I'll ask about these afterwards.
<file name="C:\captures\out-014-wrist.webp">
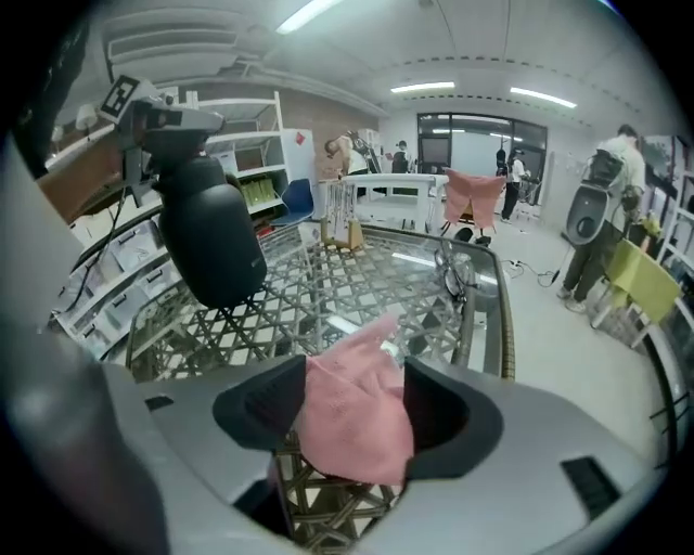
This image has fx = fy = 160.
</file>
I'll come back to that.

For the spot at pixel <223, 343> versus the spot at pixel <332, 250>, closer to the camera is the spot at pixel <223, 343>.
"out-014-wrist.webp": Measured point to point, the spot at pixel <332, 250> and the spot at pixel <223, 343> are 280 mm apart.
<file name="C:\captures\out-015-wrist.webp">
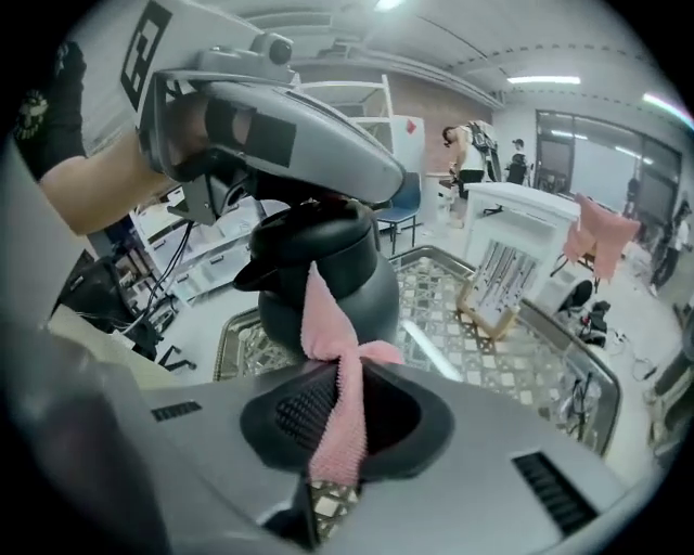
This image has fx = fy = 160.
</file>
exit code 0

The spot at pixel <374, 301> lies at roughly 117 mm from the camera.
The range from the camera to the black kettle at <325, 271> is 96 mm.
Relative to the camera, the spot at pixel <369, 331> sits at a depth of 116 mm.
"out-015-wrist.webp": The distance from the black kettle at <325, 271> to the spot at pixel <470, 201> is 1055 mm.
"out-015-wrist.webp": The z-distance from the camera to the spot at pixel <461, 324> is 263 mm.
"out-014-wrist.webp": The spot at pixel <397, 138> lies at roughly 3789 mm from the camera.
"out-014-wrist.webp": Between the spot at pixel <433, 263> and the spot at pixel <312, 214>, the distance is 1764 mm.
